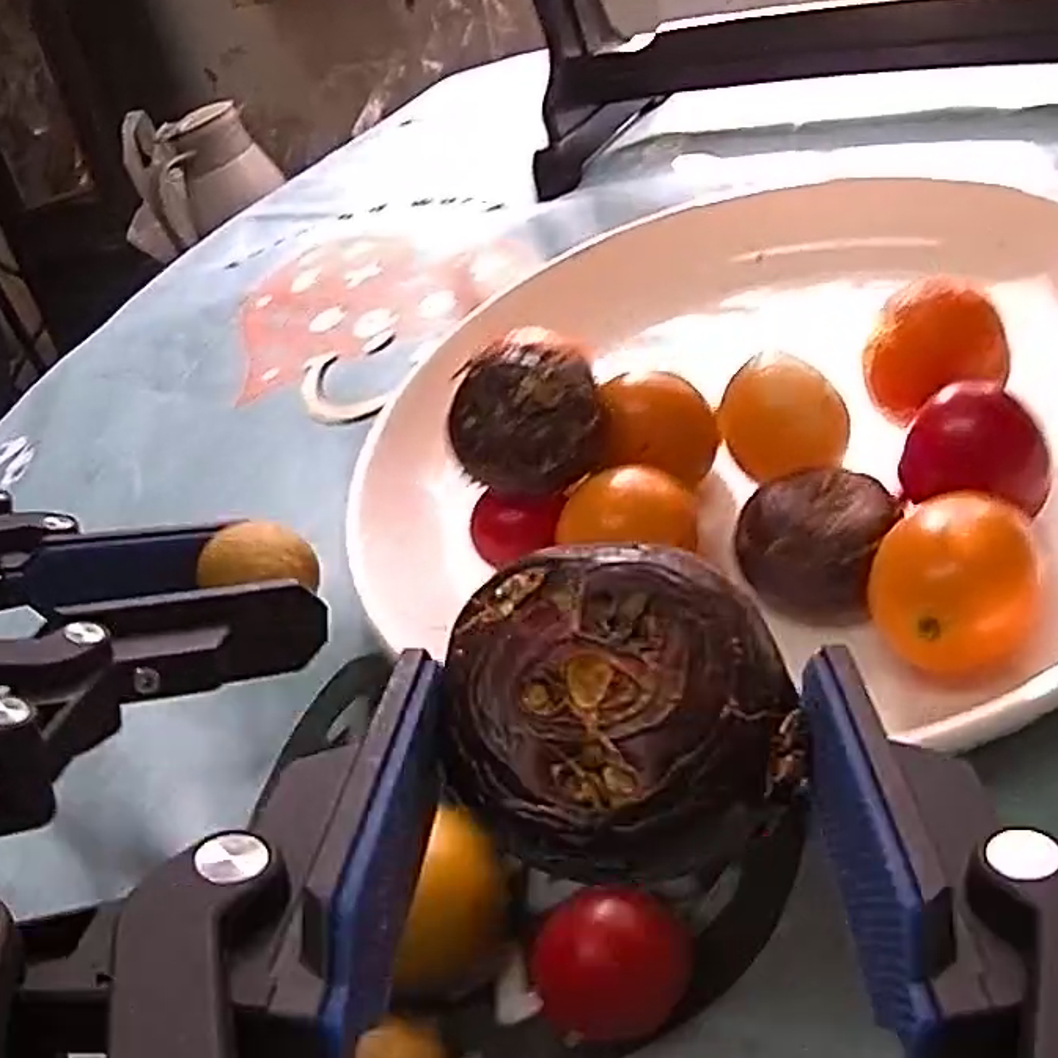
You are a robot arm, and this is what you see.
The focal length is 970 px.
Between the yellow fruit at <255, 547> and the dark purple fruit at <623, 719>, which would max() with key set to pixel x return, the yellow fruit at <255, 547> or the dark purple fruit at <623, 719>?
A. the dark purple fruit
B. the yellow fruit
A. the dark purple fruit
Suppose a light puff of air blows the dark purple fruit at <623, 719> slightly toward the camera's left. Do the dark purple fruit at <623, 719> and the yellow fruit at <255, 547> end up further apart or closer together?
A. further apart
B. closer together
B. closer together
